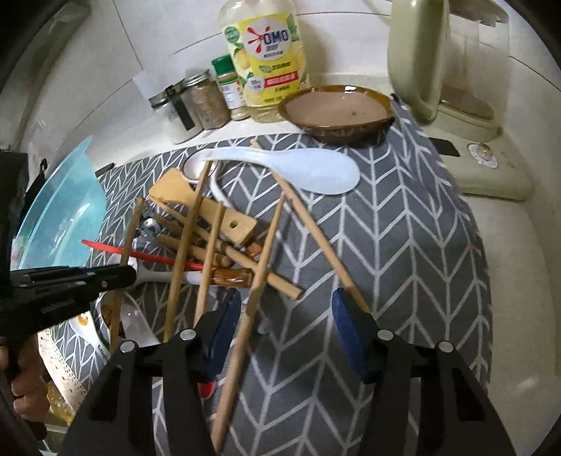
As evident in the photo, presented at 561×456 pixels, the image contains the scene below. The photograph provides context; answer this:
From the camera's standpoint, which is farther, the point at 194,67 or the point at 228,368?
the point at 194,67

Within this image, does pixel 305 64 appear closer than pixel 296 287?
No

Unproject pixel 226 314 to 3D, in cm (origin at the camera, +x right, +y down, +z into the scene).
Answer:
(-2.8, 3.5, 9.2)

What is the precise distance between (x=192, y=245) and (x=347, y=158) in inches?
6.44

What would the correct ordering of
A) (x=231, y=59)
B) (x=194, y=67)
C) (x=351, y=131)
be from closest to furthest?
1. (x=351, y=131)
2. (x=231, y=59)
3. (x=194, y=67)

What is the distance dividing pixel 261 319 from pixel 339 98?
28.6cm

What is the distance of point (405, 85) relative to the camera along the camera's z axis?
11.8 centimetres

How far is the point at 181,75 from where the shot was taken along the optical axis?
229mm

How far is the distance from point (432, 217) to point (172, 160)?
33.1 cm

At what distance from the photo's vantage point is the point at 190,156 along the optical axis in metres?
0.231

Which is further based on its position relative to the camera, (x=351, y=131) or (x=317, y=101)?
(x=317, y=101)

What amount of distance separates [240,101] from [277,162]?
0.168 meters

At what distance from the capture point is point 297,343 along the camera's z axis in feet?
0.402

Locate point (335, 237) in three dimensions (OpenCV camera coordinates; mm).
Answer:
(36, 0, 157)

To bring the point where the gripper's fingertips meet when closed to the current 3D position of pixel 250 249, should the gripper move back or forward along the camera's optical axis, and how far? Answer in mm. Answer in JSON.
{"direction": "forward", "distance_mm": 29}

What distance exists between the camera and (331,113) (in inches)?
9.50

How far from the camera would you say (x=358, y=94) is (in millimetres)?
233

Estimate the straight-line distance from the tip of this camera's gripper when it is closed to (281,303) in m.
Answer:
0.012

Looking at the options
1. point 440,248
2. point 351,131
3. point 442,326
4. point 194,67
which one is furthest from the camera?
point 194,67

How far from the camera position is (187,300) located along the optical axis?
153mm

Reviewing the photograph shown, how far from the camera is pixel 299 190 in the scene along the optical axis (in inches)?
7.44

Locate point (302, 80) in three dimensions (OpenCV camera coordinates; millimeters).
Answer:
(22, -217, 234)

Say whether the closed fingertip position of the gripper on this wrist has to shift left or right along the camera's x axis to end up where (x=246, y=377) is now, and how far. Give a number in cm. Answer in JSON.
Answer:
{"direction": "left", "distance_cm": 2.7}

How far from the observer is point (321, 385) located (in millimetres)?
106

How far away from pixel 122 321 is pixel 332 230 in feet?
0.672

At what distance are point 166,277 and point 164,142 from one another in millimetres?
315

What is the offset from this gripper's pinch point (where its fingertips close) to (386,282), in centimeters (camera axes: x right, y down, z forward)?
(6.6, -0.7, 0.1)
